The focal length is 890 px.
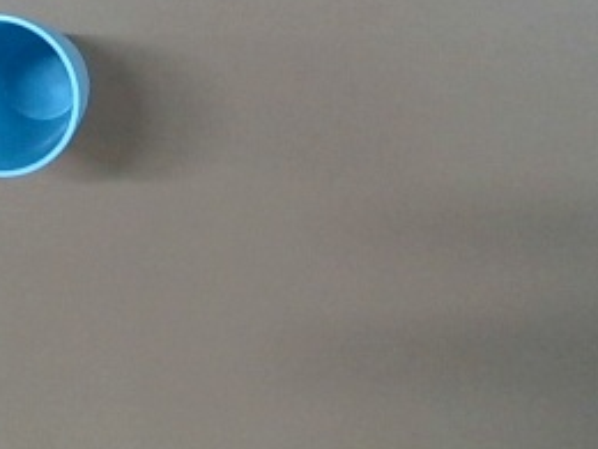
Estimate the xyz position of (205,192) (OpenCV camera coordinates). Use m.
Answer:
(-0.058, -0.020, 0.547)

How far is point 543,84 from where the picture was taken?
54.8 cm

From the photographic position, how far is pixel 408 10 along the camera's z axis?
53.0 cm

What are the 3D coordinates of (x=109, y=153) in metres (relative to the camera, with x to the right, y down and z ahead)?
(-0.116, -0.044, 0.536)

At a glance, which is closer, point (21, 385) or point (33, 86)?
point (33, 86)

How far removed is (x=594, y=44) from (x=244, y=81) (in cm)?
20.9

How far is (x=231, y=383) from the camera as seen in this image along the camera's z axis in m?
0.579

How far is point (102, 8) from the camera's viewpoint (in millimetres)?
515

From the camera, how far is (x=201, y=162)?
542 millimetres

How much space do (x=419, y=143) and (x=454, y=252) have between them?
73 millimetres

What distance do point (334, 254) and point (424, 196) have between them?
2.58 inches

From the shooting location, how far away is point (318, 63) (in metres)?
0.533

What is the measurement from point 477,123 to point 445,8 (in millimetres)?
72

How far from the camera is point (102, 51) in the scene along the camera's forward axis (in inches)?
20.49

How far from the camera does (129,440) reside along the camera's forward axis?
0.583 metres

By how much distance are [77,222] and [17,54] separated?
0.356ft

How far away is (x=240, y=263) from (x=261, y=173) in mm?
59

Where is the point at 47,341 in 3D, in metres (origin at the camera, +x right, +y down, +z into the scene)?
(-0.163, 0.076, 0.562)

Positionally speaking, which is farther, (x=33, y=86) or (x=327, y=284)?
(x=327, y=284)

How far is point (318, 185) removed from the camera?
21.71 inches
